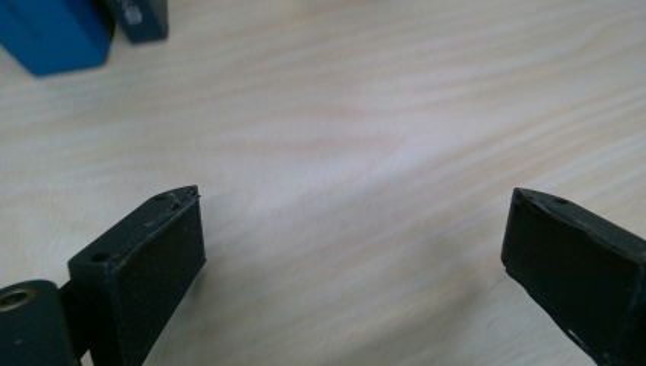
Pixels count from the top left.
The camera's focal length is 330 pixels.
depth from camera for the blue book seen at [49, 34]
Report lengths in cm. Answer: 11.9
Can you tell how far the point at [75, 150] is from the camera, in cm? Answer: 11.6
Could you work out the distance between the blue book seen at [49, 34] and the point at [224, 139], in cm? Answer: 7.3
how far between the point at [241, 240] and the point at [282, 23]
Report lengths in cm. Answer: 10.8
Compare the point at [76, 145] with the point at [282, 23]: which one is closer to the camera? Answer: point at [76, 145]
